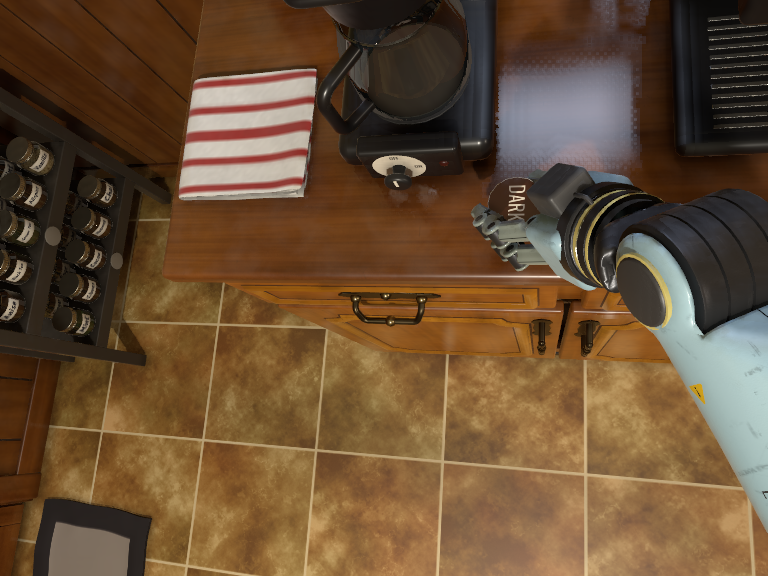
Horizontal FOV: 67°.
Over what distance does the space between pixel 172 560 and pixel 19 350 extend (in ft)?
2.199

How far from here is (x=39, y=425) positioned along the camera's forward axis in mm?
1631

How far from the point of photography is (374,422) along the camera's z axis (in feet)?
4.692

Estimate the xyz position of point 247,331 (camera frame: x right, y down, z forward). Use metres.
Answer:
(-0.368, 0.117, 1.573)

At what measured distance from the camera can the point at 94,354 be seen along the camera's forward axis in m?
1.443

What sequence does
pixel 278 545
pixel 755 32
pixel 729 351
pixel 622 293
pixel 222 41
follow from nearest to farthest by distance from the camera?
pixel 729 351 < pixel 622 293 < pixel 755 32 < pixel 222 41 < pixel 278 545

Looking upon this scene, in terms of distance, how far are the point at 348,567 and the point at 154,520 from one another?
0.539m

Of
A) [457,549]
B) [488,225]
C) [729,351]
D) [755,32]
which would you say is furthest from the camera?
[457,549]

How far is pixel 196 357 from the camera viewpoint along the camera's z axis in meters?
1.595

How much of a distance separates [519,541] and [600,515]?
0.604 ft

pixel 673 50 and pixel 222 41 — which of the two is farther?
pixel 222 41

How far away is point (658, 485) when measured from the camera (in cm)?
124.4

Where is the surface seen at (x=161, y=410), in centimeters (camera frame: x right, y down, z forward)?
(-60.5, 33.3, 158.6)

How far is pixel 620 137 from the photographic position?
0.572 m

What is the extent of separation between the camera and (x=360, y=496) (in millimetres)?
1399

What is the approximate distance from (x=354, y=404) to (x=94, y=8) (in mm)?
992

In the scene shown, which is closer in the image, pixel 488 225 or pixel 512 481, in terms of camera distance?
pixel 488 225

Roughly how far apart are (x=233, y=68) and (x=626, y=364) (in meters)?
1.044

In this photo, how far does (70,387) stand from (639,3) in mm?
1689

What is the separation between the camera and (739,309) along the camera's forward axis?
0.277m

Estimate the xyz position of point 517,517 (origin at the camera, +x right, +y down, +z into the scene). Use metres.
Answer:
(0.298, 0.512, 1.300)

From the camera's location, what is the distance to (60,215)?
52.61 inches

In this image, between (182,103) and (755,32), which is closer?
(755,32)
